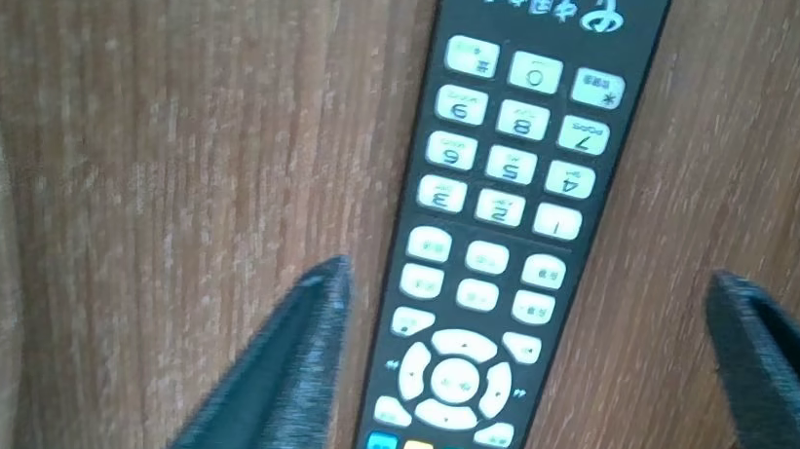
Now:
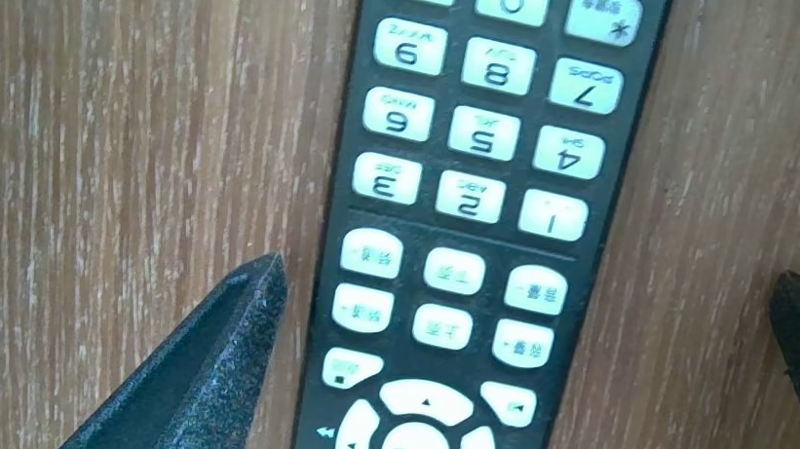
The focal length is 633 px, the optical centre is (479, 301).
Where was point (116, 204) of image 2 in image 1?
[232, 193]
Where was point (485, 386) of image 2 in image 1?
[506, 335]
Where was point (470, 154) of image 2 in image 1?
[501, 179]
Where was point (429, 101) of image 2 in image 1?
[473, 142]
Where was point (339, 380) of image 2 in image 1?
[404, 329]
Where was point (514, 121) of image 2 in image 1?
[533, 157]
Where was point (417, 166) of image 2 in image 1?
[463, 185]
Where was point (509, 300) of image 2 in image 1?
[524, 278]
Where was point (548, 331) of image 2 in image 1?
[551, 299]
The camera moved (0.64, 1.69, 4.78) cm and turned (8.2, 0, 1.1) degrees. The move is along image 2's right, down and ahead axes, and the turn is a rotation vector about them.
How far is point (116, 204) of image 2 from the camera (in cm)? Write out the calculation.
Match in image 1: (232, 193)
Lens distortion: small
Without the rotation = (232, 193) rotated by (-8.2, 0, -1.1) degrees = (234, 289)
Shift in x = 234 - 116 = 118 px
Pixels from centre = 234 - 479 = -245 px
Depth = (focal length × move right - pixels from centre × move ahead) / shift = (633 × 0.64 - (-245) × 4.78) / 118 = (405.12 - (-1171.1)) / 118 = 1576.22 / 118 = 13.4 cm
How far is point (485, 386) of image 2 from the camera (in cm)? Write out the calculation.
Match in image 1: (506, 335)
Lens distortion: small
Without the rotation = (506, 335) rotated by (-8.2, 0, -1.1) degrees = (508, 427)
Shift in y = 427 - 386 = 41 px
Pixels from centre = 427 - 301 = 126 px
Depth = (focal length × move down - pixels from centre × move ahead) / shift = (633 × 1.69 - 126 × 4.78) / 41 = (1069.77 - 602.28) / 41 = 467.49 / 41 = 11.4 cm
